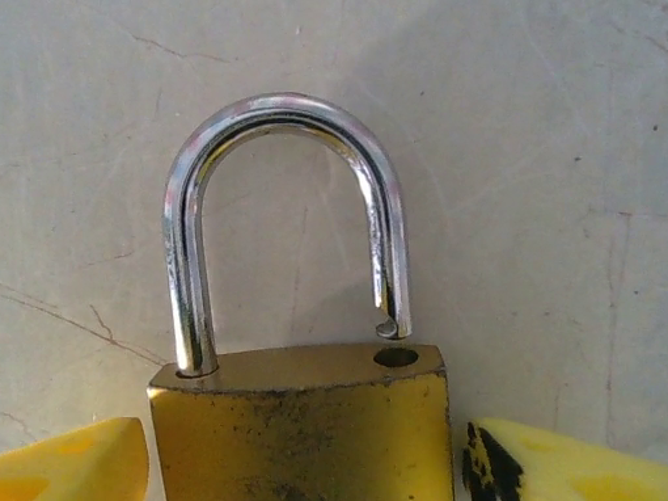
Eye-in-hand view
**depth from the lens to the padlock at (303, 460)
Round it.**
8 cm.

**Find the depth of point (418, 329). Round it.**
9 cm.

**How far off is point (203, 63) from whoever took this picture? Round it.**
8 cm.

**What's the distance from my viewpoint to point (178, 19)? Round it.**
8 cm.

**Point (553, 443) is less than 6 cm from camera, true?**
No.

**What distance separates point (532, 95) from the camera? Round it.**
8 cm.

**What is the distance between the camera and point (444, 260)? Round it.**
9 cm.

